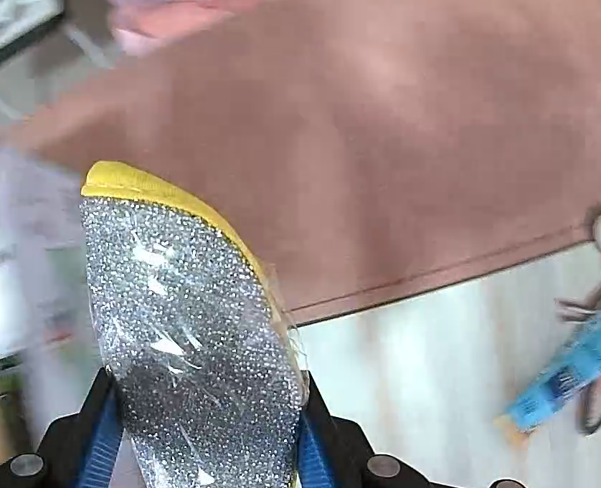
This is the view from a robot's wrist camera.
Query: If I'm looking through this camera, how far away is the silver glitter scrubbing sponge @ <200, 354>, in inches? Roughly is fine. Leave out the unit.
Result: 4
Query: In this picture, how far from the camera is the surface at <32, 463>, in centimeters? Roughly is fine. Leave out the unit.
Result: 6
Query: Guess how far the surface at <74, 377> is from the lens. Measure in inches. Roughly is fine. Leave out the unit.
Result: 8
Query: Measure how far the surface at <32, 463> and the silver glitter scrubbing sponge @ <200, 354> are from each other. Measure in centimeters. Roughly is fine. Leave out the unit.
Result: 5
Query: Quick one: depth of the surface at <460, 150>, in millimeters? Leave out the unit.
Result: 263
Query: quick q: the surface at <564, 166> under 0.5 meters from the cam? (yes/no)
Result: yes
